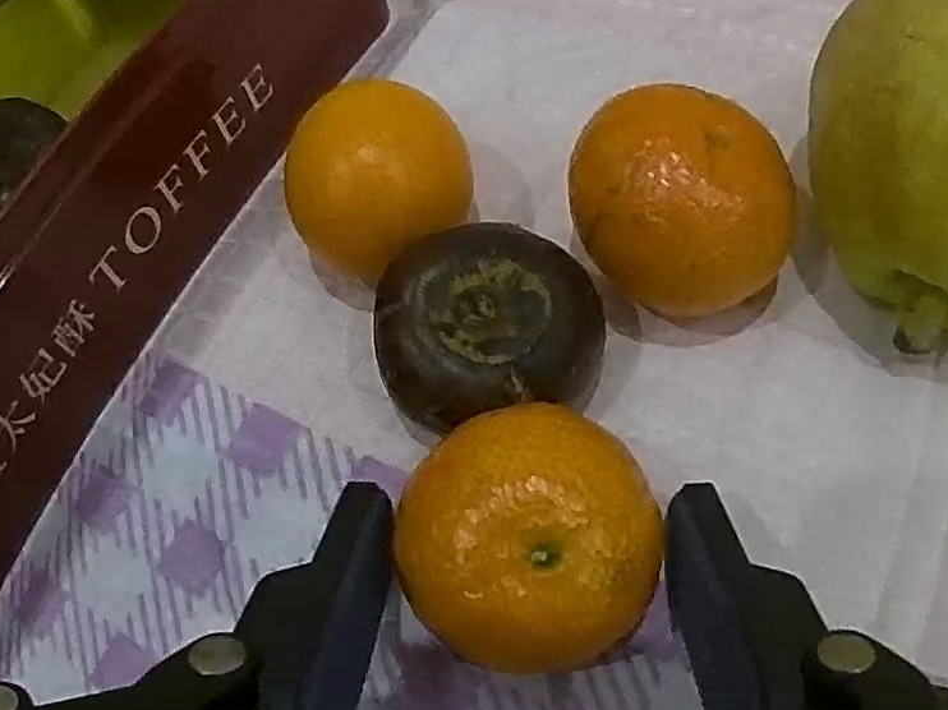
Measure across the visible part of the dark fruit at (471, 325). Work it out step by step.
True size ≈ 3.8 cm
Endpoints: (374, 347), (601, 297)
Size in pixels = √((601 − 374)² + (347 − 297)²) = 232 px
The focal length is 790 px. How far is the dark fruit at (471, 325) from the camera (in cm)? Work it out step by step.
Distance = focal length × true size / size in pixels = 790 × 3.8 / 232 = 12.9 cm
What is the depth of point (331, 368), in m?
0.147
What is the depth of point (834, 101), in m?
0.120
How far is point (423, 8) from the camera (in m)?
0.200
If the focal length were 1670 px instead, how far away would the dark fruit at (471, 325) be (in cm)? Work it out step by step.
Distance = focal length × true size / size in pixels = 1670 × 3.8 / 232 = 27.4 cm
